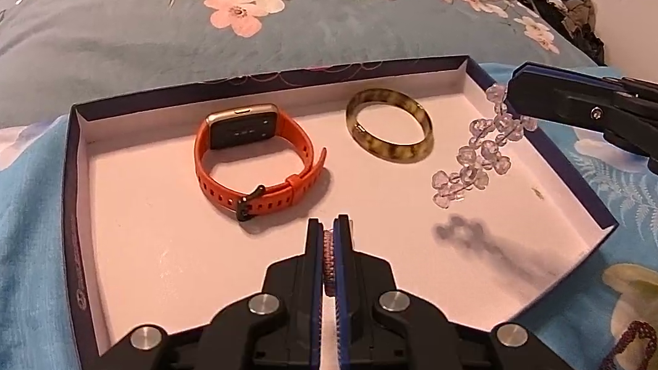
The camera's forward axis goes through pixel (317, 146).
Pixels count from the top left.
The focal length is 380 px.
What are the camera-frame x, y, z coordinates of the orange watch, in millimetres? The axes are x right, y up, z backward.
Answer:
-45, 3, -214
